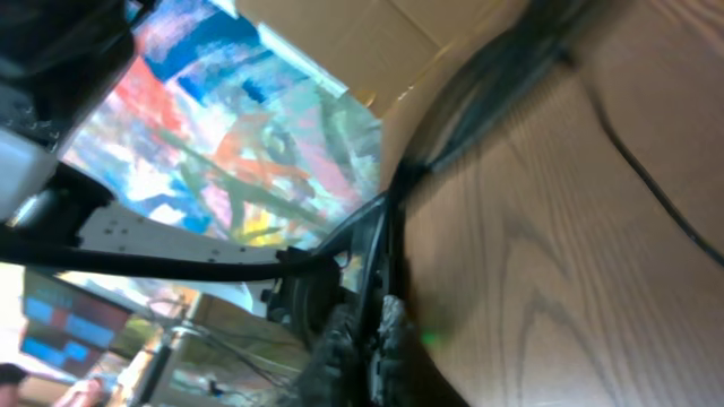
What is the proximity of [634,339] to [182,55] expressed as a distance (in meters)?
0.943

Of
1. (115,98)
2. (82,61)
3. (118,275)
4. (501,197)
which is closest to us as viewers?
(82,61)

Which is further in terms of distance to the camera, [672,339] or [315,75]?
[315,75]

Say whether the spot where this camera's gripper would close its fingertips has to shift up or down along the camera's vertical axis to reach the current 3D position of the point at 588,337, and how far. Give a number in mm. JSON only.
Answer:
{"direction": "down", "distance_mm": 69}

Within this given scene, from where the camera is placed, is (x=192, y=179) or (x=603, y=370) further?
(x=192, y=179)

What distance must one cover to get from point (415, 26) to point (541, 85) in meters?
0.370

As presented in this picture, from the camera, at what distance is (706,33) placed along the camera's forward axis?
12.77 inches

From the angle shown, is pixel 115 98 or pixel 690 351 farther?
pixel 115 98

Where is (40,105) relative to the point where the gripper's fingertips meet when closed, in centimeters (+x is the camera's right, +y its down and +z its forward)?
(-14.4, -7.8, 7.0)

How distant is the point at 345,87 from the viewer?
2.842ft

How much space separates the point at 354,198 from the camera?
3.825 feet

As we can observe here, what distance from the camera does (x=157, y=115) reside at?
968 millimetres

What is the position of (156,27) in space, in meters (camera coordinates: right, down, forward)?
(-0.442, -0.381, 0.795)

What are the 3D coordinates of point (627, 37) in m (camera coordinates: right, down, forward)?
(0.290, -0.177, 0.393)

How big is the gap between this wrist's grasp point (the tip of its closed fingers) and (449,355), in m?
0.318

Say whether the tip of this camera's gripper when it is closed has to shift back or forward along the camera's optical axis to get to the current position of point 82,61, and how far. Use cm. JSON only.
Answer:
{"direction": "forward", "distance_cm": 8.3}

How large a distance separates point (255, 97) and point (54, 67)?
2.565 ft

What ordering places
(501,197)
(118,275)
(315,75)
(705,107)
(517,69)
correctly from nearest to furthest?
(705,107) → (118,275) → (501,197) → (517,69) → (315,75)

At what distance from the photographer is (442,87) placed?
2.269 feet

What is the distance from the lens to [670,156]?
0.296 metres

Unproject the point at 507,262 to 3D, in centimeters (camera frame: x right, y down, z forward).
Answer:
(15.2, 6.2, 37.3)

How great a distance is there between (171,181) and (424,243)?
3.116 ft

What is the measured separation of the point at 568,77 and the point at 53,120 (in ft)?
1.599

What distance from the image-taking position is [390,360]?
0.222 ft

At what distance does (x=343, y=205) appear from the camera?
1194 mm

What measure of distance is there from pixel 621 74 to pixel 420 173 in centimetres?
29.7

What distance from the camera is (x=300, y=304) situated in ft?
1.249
